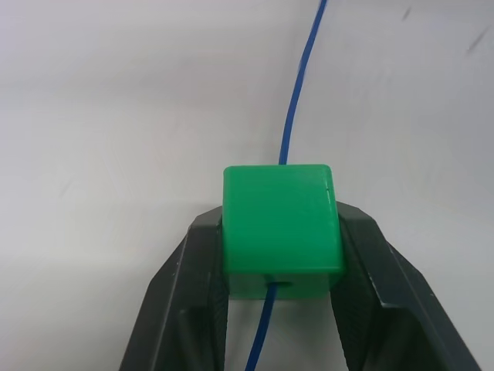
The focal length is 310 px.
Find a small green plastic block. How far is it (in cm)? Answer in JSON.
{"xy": [282, 239], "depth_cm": 7.1}
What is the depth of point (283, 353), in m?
0.082
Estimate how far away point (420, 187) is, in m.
0.106
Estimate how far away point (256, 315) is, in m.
0.087
